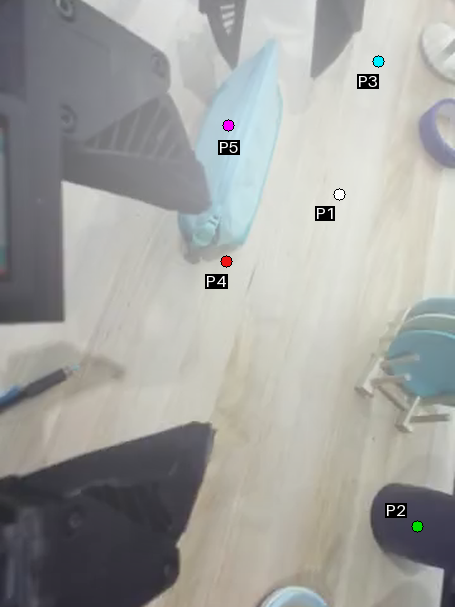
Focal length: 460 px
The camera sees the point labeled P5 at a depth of 466 mm.
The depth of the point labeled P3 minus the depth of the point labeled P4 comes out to 165 mm.
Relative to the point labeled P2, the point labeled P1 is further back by 150 mm.
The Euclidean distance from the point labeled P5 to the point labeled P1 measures 190 mm.
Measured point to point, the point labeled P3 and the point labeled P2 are 613 mm apart.
